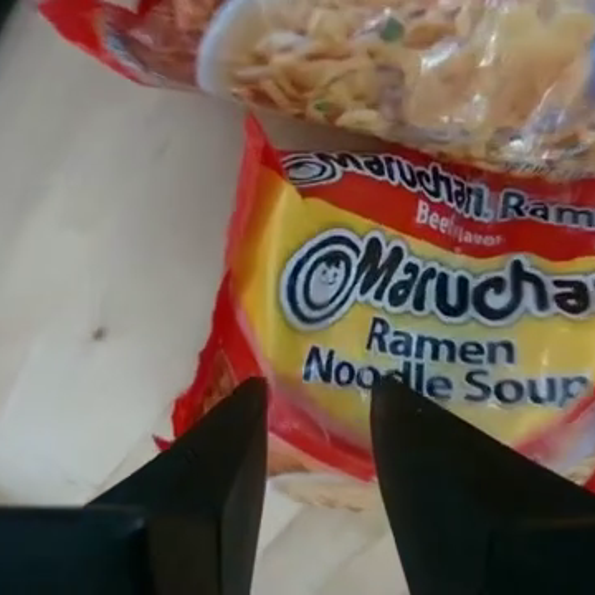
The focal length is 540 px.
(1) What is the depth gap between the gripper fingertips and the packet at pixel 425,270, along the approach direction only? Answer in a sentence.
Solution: The forward distance from the fingertips along the tool axis to the packet at pixel 425,270 is 2.6 cm.
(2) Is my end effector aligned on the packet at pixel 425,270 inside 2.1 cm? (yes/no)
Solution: No
